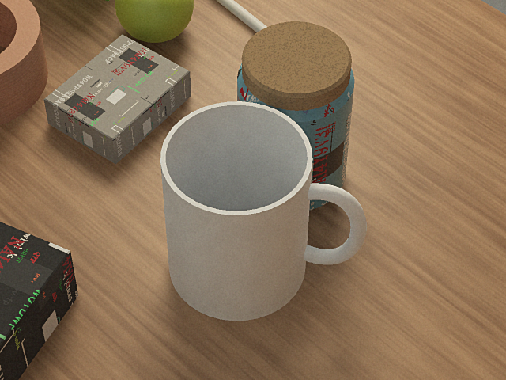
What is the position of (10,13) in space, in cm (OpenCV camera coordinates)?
(-17.8, -13.0, 89.0)

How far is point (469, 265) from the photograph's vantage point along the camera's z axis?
0.799m

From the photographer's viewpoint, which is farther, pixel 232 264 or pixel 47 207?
pixel 47 207

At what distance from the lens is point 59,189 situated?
84.0 cm

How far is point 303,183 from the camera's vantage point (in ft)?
2.310

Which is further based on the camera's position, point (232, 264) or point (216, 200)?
point (216, 200)

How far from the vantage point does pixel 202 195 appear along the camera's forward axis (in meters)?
0.800

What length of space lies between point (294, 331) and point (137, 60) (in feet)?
0.803

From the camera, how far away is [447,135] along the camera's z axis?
0.874 metres

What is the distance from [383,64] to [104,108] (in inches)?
8.60

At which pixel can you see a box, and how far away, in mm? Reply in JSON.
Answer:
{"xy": [118, 98], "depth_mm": 859}

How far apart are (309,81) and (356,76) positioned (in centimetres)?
17.2

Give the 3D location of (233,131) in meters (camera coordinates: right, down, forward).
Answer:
(-0.012, -0.037, 0.762)

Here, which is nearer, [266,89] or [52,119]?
[266,89]

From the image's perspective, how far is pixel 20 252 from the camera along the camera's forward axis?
743 millimetres

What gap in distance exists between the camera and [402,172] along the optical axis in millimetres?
851

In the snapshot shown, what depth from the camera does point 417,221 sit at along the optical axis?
823 mm

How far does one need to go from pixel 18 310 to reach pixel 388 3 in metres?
0.414
